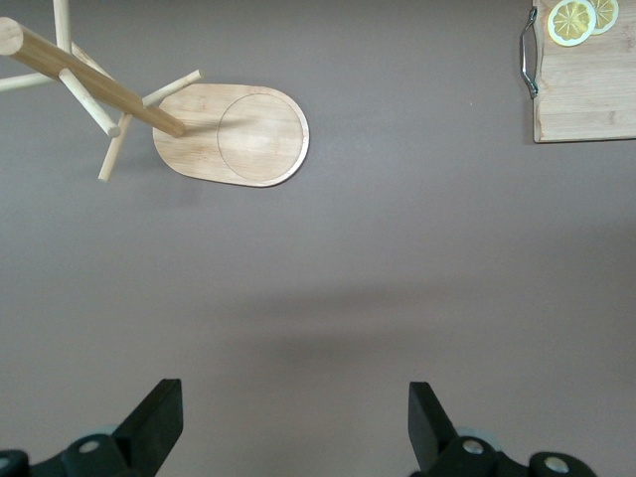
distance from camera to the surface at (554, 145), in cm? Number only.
53.3
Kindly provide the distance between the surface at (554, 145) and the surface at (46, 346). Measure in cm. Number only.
79.4
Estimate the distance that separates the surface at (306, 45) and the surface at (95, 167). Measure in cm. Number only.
34.7
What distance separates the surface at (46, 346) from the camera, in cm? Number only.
57.3
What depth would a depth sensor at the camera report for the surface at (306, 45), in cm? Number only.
53.1
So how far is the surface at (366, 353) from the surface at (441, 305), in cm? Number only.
12.9
